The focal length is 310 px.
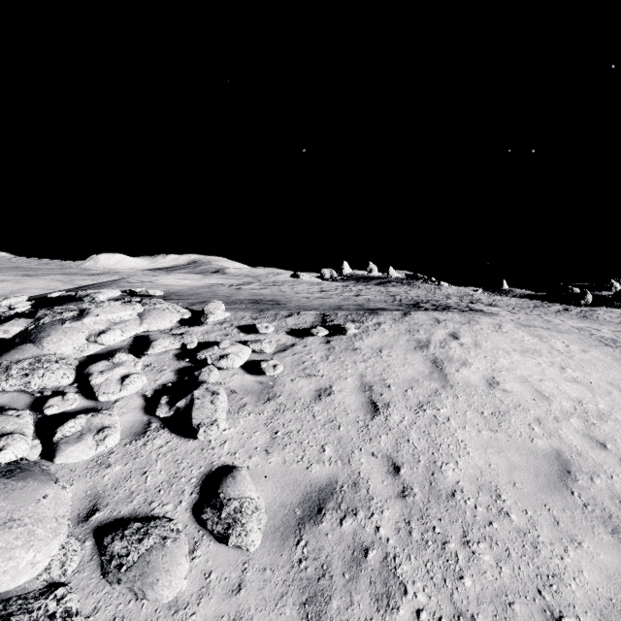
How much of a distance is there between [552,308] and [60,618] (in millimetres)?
38072

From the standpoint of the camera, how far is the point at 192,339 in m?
7.54

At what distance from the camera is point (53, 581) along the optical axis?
3131 mm

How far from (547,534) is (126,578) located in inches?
196

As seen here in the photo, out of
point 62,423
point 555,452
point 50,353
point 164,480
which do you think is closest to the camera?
point 164,480

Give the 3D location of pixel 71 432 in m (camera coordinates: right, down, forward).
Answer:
(-3.63, 1.85, 4.71)

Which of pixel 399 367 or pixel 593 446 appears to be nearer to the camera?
pixel 593 446

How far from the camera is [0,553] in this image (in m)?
3.09

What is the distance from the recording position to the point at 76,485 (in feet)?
13.7

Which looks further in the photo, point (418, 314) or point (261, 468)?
point (418, 314)

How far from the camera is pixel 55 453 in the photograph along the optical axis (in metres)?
4.39

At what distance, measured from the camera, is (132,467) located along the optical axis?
177 inches

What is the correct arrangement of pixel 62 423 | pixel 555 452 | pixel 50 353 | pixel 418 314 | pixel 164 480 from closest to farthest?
pixel 164 480 → pixel 62 423 → pixel 555 452 → pixel 50 353 → pixel 418 314

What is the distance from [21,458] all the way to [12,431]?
610 millimetres

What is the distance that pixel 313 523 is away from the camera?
12.8 feet

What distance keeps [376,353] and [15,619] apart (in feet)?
23.5

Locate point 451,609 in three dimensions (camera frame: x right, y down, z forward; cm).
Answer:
(144, 306, 317)

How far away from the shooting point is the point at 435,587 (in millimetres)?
3348

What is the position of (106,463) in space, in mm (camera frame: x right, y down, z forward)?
(-2976, 2226, 4523)

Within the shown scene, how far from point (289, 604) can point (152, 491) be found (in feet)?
7.30

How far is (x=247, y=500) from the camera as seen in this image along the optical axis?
4.00 m

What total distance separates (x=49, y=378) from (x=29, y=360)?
83 centimetres

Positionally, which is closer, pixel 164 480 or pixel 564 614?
pixel 564 614
